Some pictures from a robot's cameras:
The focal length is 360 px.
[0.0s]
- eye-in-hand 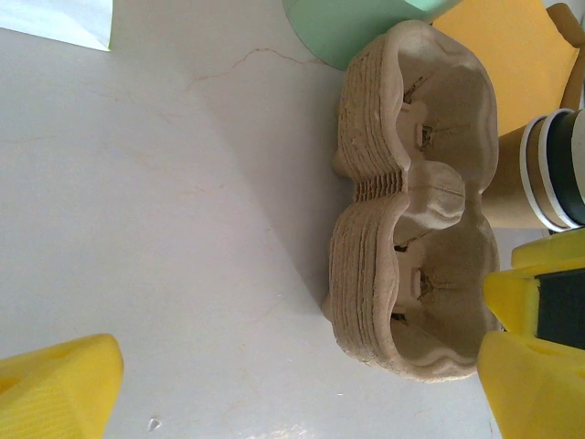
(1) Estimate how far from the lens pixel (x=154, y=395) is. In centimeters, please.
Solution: 19.9
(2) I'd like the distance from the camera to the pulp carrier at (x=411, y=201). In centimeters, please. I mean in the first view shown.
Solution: 20.9
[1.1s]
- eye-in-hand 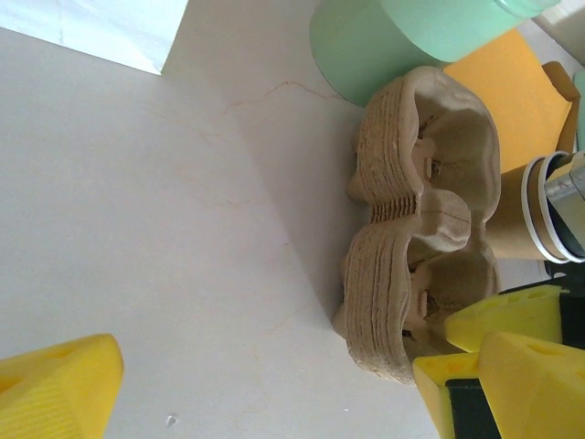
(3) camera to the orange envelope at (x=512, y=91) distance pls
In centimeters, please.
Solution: 38.6
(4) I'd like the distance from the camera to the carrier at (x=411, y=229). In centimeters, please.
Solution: 21.2
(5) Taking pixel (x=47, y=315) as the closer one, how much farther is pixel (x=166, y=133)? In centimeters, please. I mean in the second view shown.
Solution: 4.6
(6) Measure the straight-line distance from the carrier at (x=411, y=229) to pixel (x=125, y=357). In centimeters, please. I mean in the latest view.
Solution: 17.9
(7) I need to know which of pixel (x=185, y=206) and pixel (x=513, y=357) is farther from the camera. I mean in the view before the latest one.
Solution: pixel (x=185, y=206)
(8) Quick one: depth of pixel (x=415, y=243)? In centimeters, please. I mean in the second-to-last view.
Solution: 25.3
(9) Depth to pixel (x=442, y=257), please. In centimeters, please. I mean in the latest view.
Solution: 26.1
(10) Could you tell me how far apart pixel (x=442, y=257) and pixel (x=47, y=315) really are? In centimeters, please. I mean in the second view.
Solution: 24.9
